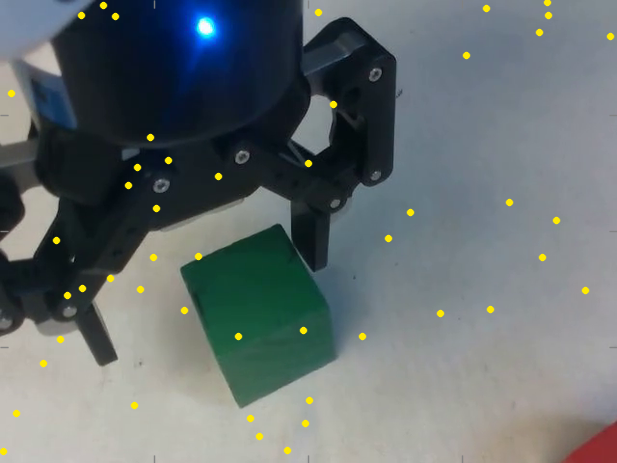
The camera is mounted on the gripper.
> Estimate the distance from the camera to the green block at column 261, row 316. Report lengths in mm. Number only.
235
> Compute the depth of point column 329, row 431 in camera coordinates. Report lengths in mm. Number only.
252
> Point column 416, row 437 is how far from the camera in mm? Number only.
248
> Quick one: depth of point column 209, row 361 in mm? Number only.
279
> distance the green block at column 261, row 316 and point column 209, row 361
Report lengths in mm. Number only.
59
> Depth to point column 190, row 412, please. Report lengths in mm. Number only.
264
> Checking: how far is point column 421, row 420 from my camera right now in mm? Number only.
252
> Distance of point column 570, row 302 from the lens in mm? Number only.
279
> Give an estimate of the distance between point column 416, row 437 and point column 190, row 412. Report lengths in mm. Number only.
100
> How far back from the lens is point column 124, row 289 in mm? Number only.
309
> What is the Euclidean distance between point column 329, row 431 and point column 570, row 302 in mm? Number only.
129
